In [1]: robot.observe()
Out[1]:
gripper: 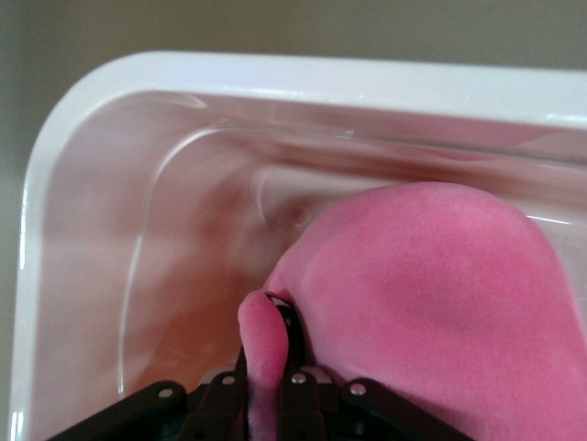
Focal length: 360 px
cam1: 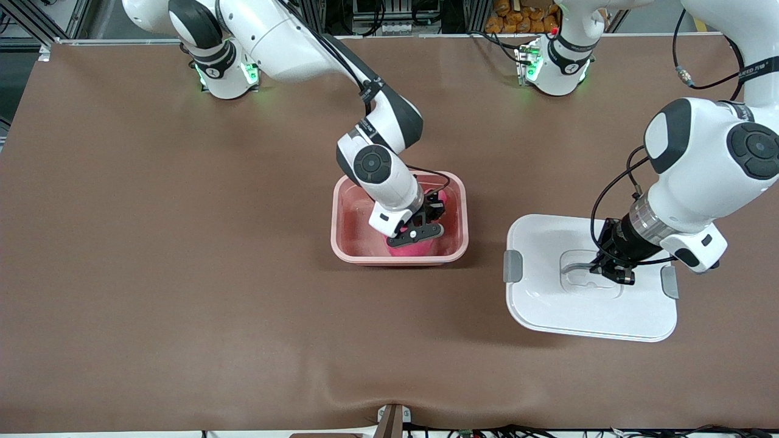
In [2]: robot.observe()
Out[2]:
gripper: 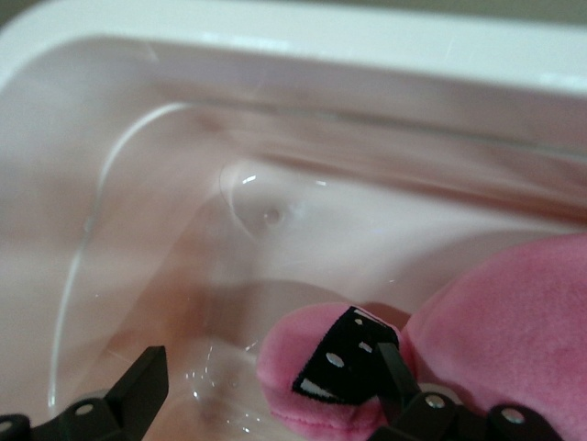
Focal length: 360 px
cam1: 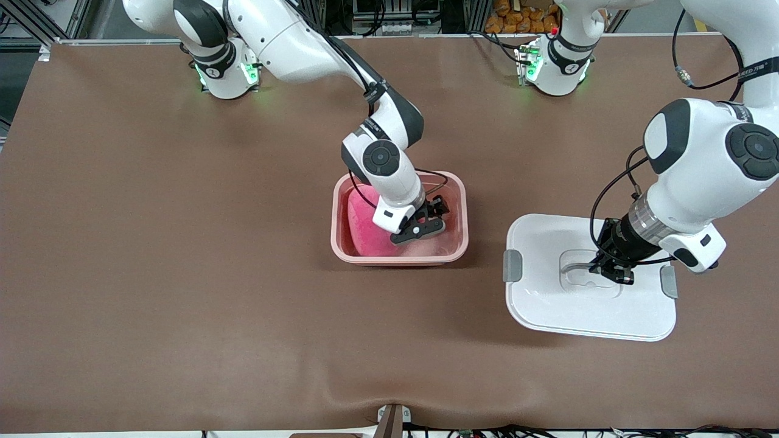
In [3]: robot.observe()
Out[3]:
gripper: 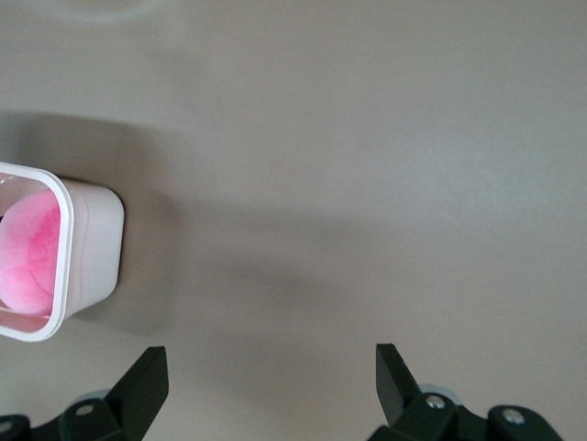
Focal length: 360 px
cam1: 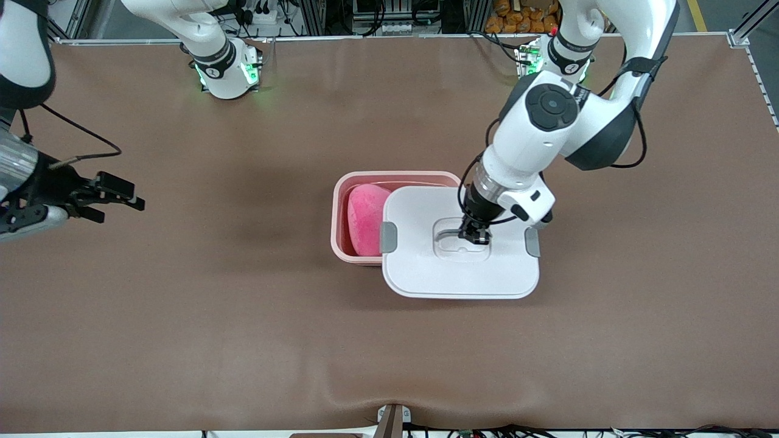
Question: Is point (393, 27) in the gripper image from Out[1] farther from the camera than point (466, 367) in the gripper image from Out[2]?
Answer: yes

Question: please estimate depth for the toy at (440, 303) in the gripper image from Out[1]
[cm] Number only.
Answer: 14.0

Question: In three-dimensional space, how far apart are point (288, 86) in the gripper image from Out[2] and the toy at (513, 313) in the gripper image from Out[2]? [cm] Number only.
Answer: 10.6

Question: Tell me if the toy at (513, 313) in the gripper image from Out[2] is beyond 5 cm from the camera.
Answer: yes

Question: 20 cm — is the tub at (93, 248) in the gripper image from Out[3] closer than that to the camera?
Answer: no

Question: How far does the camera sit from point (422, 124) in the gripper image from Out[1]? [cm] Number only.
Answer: 9.2

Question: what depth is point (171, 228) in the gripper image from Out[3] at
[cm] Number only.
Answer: 58.1

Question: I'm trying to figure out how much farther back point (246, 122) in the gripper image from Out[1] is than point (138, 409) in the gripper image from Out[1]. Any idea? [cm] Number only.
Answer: 3.9

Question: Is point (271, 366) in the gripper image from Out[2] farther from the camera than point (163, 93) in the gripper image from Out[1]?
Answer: yes

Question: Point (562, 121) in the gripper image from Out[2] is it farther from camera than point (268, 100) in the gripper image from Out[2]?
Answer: no

